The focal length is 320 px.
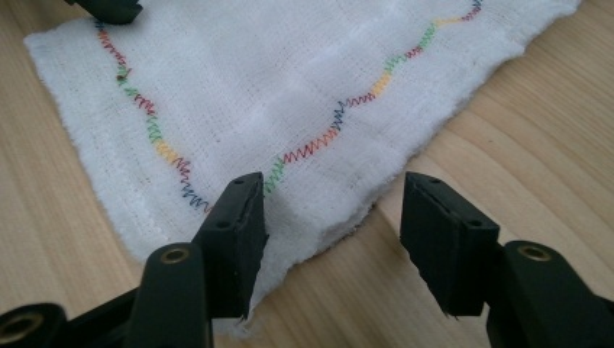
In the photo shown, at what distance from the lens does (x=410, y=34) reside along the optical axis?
14.4cm

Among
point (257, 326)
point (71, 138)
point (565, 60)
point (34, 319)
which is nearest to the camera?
point (34, 319)

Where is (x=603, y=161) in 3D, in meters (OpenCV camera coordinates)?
(0.120, -0.005, 0.126)

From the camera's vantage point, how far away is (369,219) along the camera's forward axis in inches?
4.51

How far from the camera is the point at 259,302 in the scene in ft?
0.335

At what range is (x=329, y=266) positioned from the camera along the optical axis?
4.25 inches

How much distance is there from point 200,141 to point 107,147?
44 mm

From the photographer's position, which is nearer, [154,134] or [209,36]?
[154,134]

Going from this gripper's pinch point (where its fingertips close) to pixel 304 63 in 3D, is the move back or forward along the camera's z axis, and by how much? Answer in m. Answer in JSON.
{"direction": "forward", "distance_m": 0.023}

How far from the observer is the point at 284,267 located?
0.100 m

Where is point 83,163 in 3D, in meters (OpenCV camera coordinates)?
(-0.085, -0.004, 0.119)

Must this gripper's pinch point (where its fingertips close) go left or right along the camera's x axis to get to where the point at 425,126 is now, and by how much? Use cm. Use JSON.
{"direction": "right", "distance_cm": 3.9}

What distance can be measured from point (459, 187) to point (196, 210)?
3.76 inches

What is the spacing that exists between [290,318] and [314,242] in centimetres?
2.5

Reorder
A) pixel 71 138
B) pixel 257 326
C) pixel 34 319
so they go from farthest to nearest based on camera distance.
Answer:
pixel 71 138
pixel 257 326
pixel 34 319

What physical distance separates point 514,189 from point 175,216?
123 millimetres

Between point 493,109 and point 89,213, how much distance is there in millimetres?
165

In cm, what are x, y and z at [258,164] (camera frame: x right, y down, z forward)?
(-1.6, -0.3, 10.2)

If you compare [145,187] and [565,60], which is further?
[565,60]

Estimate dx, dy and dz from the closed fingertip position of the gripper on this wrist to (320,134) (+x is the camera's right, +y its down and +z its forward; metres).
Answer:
(-0.003, -0.022, 0.010)

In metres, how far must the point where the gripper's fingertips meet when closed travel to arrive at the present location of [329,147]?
0.019

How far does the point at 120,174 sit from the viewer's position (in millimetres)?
117

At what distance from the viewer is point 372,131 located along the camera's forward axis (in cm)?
12.4

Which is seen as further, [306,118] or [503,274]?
[306,118]

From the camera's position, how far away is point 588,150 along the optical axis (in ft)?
0.420

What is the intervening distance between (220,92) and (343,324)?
0.100 meters

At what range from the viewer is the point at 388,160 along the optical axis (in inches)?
4.65
